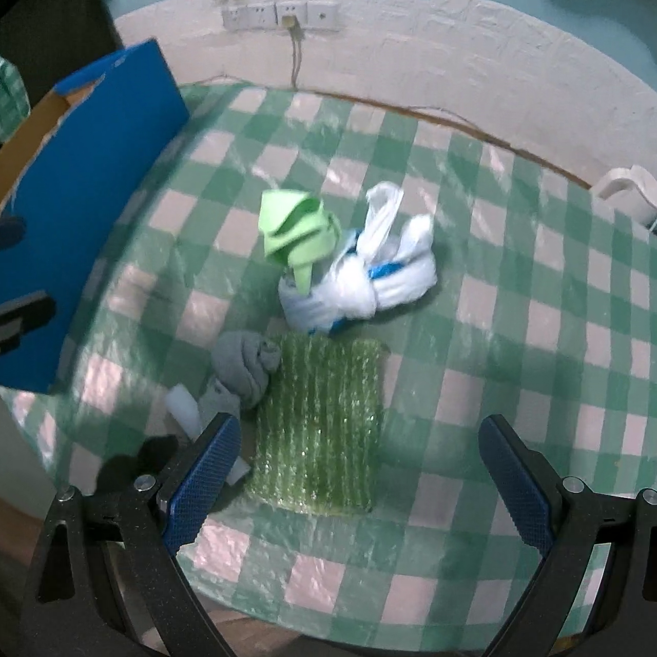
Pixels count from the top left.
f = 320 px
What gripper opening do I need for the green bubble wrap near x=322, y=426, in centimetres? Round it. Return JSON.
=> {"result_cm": 7}
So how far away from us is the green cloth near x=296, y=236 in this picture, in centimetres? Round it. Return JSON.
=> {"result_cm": 15}
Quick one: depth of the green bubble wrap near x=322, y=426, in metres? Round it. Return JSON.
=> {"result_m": 0.17}
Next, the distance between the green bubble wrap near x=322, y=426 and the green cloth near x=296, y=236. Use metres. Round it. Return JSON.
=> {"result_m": 0.10}
